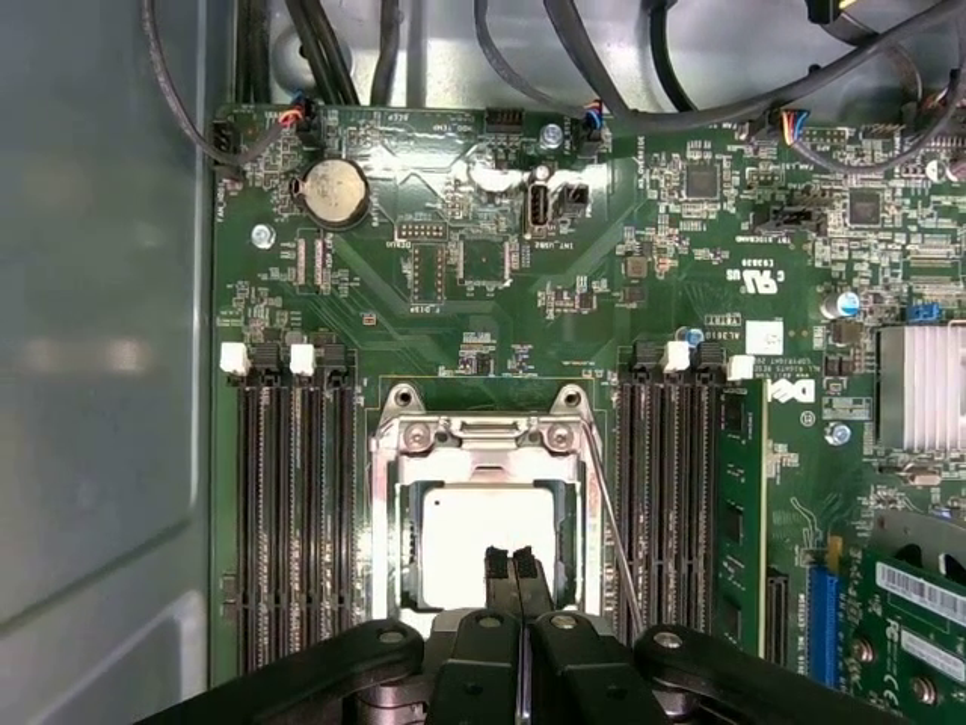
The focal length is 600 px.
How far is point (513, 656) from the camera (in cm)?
10.2
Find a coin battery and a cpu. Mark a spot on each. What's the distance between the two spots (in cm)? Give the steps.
Coin battery: at (332, 192), depth: about 19.2 cm
Cpu: at (476, 523), depth: about 19.3 cm
Offset across the image: about 11.6 cm
Depth offset = 19.3 - 19.2 = 0.1 cm
Straight-line distance = sqrt(offset across the image^2 + depth offset^2) = sqrt(11.6^2 + 0.1^2) = 11.6 cm
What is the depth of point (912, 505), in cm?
20.9
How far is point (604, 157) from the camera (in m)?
0.203
